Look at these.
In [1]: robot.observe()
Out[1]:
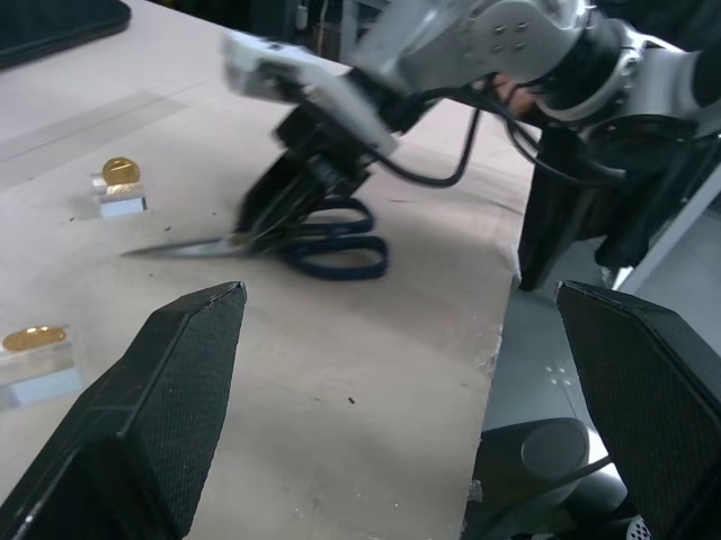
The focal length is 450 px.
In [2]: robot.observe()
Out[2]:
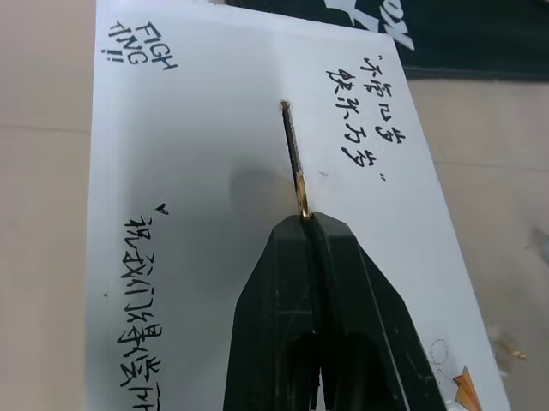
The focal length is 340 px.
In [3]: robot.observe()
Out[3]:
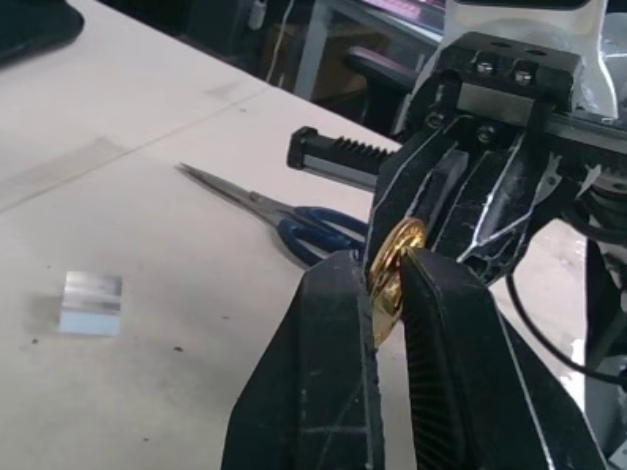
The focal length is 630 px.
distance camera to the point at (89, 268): 14.2 in.
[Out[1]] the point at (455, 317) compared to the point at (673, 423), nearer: The point at (673, 423).
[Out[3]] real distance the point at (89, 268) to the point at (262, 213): 5.6 in.
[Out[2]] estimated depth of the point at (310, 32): 5.7 in.
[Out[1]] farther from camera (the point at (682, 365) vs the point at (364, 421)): The point at (364, 421).
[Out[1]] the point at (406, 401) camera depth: 9.4 in.
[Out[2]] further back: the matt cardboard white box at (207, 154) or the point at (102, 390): The matt cardboard white box at (207, 154).
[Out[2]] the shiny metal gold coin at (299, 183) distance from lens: 4.6 in.
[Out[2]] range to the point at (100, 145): 4.1 in.
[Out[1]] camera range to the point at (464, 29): 8.9 in.
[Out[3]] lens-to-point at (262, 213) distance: 18.3 in.
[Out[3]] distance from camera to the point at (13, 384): 11.2 in.
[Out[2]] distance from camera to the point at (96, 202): 3.8 in.
